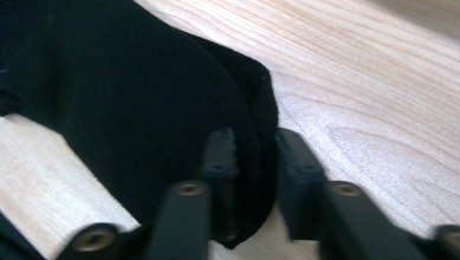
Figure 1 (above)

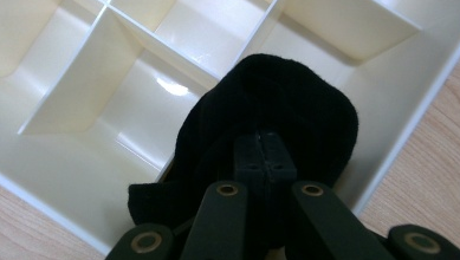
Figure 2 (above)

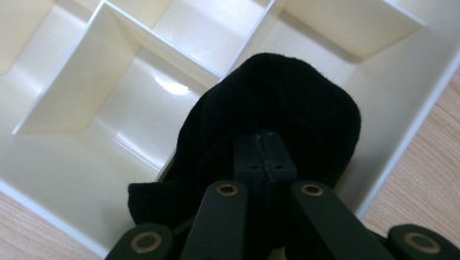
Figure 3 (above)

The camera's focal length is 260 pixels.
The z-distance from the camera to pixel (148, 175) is 0.144 metres.
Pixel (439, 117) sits 0.151 metres from the camera.
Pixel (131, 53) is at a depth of 0.142 metres.
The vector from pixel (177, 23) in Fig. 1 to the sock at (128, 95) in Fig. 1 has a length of 0.049 metres.
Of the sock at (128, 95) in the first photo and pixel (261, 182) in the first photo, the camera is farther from the sock at (128, 95) in the first photo.
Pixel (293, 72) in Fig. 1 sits 0.126 metres from the camera.
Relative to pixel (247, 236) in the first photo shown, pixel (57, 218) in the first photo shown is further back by 0.029 metres.
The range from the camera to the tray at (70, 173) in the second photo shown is 0.100 metres.
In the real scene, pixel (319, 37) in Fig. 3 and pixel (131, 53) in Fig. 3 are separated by 0.108 metres, point to point.
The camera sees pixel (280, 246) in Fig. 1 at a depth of 0.112 metres.
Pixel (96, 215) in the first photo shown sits 0.128 metres from the camera.
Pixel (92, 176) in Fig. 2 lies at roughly 0.110 metres from the camera.
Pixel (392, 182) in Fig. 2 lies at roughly 0.152 metres from the camera.
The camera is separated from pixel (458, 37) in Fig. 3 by 0.079 metres.
